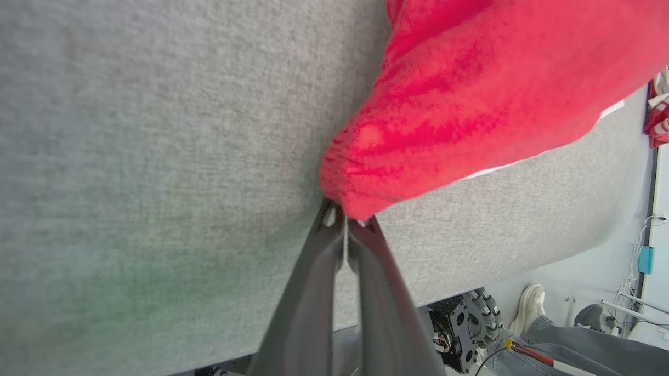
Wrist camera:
From this vantage point, how far off is point (104, 98)? (in cm) Number only. Answer: 5.5
Tell me the distance between the camera and point (134, 153). (in cm) Number only. Answer: 6.1
Estimate how far from the lens point (211, 168) is. (in cm) Number only. Answer: 7.1
Point (237, 180) — depth? (in cm) Number only. Answer: 7.5
How far apart are point (104, 98) and point (211, 168) in real space, point to point? (in cm) Number only. Answer: 2.7
Find the depth of point (322, 53). (in cm) Number only. Answer: 7.8
distance point (322, 53) and point (237, 180)
(in cm) Number only. Answer: 4.5
